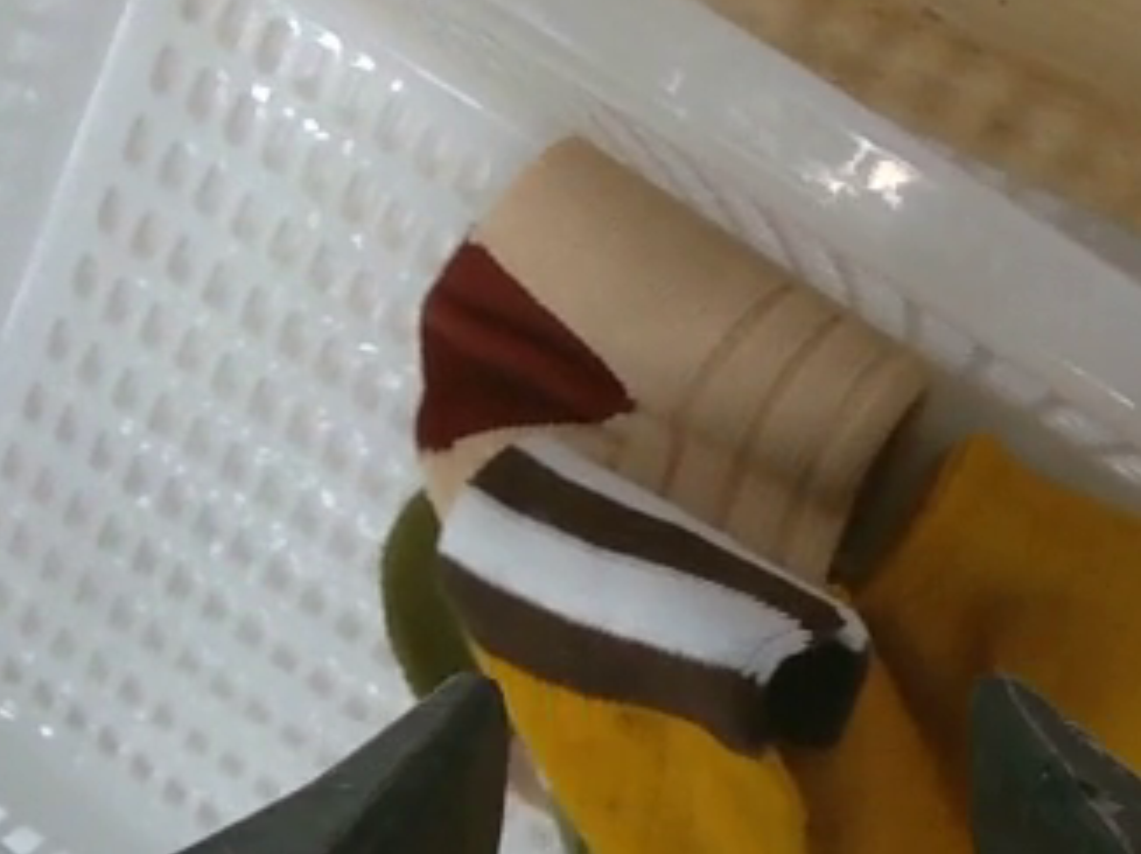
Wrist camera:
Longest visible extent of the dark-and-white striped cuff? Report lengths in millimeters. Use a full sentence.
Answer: The length of the dark-and-white striped cuff is about 70 mm.
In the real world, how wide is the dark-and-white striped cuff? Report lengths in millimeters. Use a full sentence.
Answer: The width of the dark-and-white striped cuff is 29 mm.
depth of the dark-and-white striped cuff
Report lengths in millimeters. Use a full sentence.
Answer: The dark-and-white striped cuff appears at a camera distance of 200 mm.
